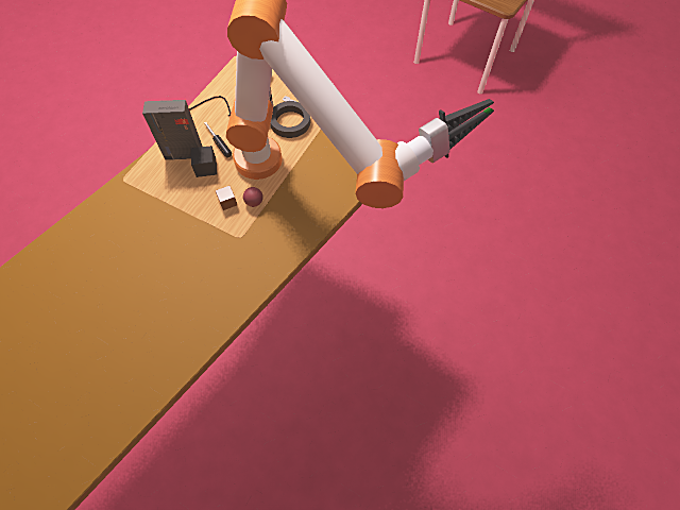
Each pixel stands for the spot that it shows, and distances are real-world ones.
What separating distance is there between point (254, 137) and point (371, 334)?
1039 millimetres

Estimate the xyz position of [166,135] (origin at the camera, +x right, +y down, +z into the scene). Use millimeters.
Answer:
(-425, -292, 1208)

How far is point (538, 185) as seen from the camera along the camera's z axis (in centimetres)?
227.1

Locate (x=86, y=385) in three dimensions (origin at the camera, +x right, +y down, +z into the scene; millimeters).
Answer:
(-523, 269, 1019)

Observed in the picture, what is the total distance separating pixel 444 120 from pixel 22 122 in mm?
2309

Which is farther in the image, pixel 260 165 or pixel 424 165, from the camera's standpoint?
pixel 424 165

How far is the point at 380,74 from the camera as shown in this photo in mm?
2594

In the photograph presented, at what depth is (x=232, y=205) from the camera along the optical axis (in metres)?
1.216

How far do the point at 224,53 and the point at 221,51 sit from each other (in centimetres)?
2.5

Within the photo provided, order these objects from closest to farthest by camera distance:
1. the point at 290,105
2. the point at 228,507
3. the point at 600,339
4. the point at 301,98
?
the point at 301,98
the point at 290,105
the point at 228,507
the point at 600,339

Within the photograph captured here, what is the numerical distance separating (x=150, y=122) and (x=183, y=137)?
8.4 centimetres

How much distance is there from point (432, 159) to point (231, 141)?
18.52 inches

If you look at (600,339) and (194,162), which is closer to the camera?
(194,162)

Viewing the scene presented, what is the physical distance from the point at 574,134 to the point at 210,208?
1.948m

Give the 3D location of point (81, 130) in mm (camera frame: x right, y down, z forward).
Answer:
(-1260, -608, 2405)

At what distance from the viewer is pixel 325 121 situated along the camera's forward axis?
36.87 inches

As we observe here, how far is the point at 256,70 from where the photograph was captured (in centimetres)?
97.8

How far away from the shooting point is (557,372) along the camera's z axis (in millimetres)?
1868

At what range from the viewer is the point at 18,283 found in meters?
1.124

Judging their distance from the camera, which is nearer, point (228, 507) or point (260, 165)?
point (260, 165)

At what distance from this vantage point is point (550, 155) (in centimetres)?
235.2

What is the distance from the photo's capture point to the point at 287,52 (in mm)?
899

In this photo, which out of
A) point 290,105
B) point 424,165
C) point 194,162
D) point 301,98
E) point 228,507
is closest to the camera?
point 301,98
